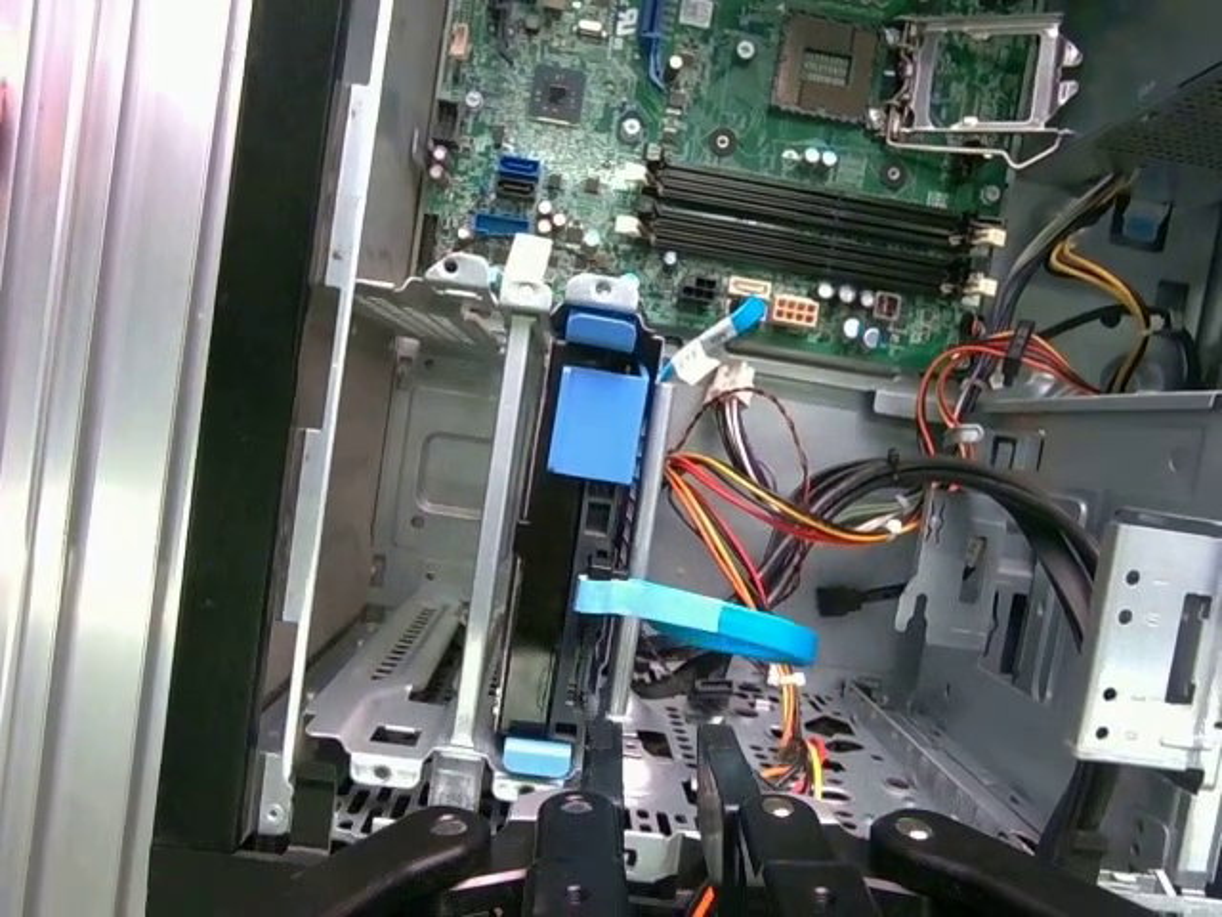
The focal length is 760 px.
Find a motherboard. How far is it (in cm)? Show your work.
Location: (694, 148)
Edges: (435, 122), (1005, 192)
Span in pixels = sqrt((1005 - 435)^2 + (192 - 122)^2) = 574 px
Physical span: about 24.4 cm
Distance = focal length * physical span / span in pixels = 760 * 24.4 / 574 = 32.3 cm
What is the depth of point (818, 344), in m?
0.328
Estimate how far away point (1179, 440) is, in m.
0.211
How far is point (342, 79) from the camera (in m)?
0.162
